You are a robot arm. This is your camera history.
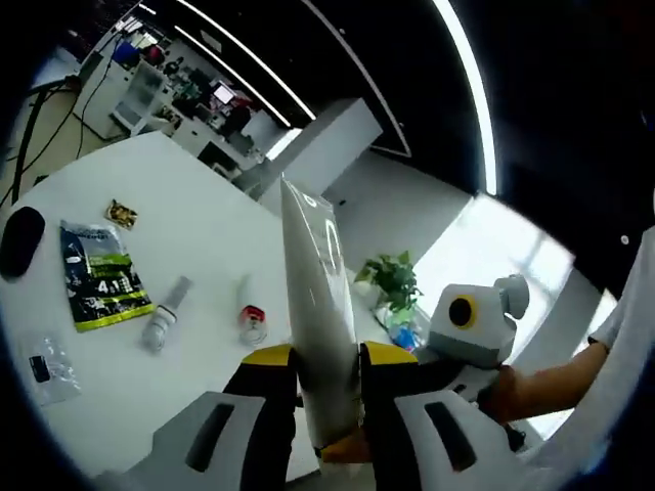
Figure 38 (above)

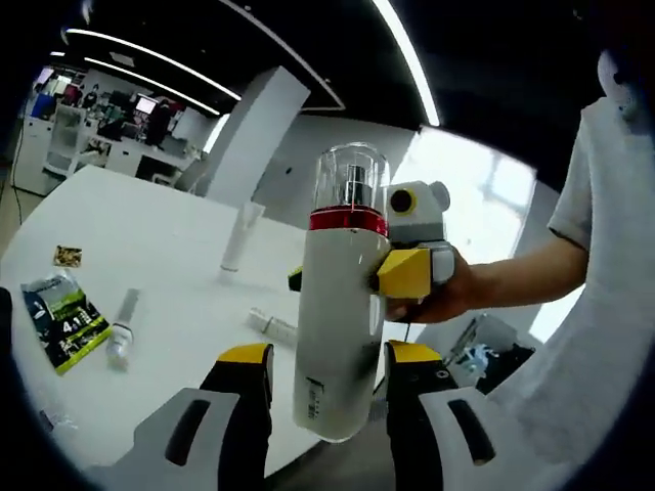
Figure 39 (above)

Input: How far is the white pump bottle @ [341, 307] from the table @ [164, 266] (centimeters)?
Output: 42.1cm
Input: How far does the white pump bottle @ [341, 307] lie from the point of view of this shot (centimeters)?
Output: 9.2cm
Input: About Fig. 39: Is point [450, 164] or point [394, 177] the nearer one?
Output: Point [450, 164]
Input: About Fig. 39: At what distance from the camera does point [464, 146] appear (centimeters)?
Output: 215.5cm
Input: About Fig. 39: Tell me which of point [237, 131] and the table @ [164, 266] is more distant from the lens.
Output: Point [237, 131]
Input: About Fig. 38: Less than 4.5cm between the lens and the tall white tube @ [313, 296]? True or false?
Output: False
